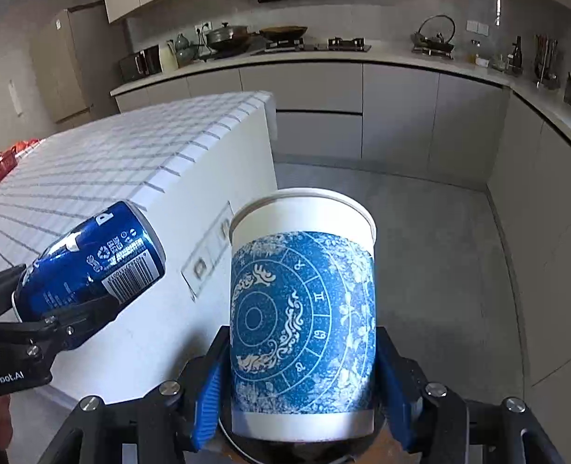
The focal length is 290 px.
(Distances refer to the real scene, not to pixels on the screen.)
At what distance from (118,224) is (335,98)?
166.3cm

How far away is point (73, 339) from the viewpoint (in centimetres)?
11.8

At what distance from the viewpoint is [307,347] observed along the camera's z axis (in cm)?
8.3

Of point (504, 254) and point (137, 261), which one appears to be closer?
point (137, 261)

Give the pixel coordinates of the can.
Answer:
[93,264]

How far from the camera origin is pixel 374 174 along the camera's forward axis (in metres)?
1.83

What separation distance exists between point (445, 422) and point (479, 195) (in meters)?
1.98

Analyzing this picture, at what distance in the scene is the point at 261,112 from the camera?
591mm

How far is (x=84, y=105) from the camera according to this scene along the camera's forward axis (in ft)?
6.13

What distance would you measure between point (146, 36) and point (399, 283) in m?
2.98

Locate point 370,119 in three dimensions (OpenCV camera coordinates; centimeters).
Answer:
(49.8, -68.8, 157.7)

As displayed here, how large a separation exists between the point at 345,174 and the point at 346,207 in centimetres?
182.9

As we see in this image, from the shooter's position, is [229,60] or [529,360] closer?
[529,360]

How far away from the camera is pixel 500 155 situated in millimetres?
1291

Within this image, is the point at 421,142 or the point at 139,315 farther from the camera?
the point at 421,142

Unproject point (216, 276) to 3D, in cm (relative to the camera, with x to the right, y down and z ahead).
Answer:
(-13.7, 8.6, 55.1)

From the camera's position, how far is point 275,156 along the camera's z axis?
2.02 m

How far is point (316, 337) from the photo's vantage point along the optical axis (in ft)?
0.28
